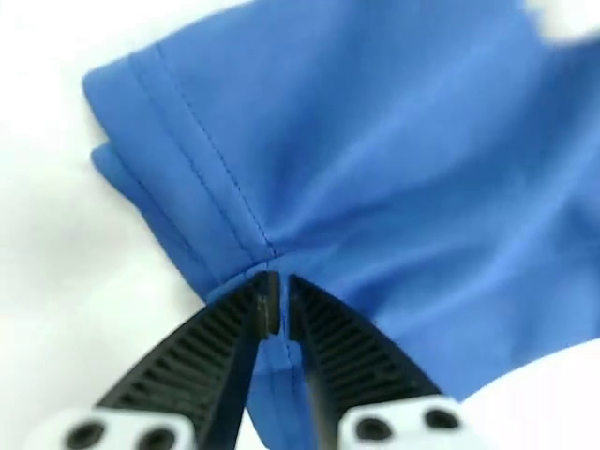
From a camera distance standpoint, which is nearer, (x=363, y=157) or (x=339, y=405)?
(x=339, y=405)

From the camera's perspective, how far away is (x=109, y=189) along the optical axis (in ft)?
0.413

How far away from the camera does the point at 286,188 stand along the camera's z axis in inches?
4.79

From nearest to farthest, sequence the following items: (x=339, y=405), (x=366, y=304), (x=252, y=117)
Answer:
(x=339, y=405) → (x=252, y=117) → (x=366, y=304)

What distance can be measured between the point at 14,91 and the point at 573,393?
0.235m

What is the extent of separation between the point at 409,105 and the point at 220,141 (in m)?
0.052

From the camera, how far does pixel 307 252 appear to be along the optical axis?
132 mm

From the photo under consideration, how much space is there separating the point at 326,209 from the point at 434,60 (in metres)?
0.050

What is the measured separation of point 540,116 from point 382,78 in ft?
0.168

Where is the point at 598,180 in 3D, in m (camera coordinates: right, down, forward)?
(0.095, -0.014, 0.135)

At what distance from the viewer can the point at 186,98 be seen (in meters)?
0.110

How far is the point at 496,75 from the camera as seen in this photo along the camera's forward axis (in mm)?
118

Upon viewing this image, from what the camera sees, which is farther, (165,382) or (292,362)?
(292,362)

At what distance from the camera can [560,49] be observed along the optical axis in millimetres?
117

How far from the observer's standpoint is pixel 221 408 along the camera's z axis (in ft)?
0.274

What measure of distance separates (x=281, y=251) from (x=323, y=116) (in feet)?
0.138

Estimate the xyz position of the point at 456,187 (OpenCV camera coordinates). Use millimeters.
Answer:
(48, -12, 132)

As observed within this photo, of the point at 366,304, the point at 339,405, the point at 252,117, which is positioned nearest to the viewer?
the point at 339,405

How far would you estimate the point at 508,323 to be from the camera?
0.156 m

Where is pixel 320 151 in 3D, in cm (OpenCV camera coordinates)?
(0.6, -2.0, 11.8)

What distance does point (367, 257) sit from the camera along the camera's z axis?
0.135m

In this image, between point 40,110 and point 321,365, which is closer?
point 321,365
